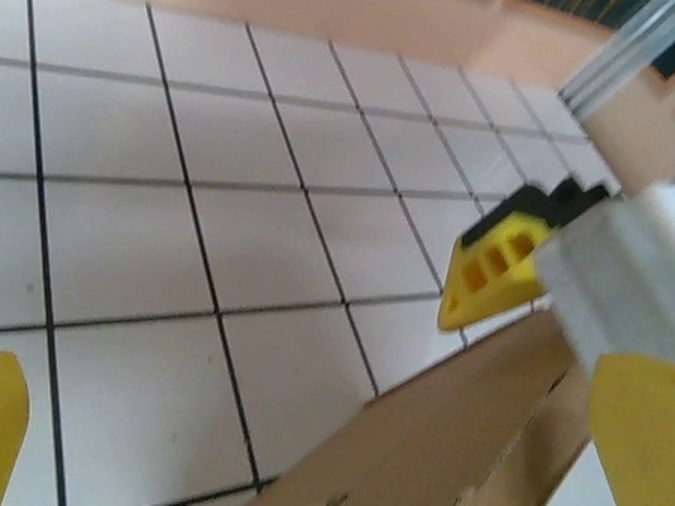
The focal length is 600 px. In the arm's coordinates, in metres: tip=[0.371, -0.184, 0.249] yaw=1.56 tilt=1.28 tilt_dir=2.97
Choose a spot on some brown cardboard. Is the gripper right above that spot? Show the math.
Brown cardboard: at (474, 439)
Spot straight below the gripper: below the picture
Offset right in the picture ≈ 0.094 m
Offset up in the picture ≈ 0.028 m
Picture right, in the arm's axes = (cos(yaw), sin(yaw)) = (cos(1.56), sin(1.56)) = (0.011, 1.000)
Picture up, in the arm's axes = (-sin(yaw), cos(yaw)) = (-1.000, 0.011)
Move = offset right × picture right + offset up × picture up = 0.094 × (0.011, 1.000) + 0.028 × (-1.000, 0.011) = (-0.027, 0.094) m
New position = tip + move = (0.371, -0.184) + (-0.027, 0.094) = (0.344, -0.090) m
Length of the move = √((-0.027)² + 0.094²) = 0.098 m
Lined up (within 0.02 m)? 0.098 ≥ 0.02, so no
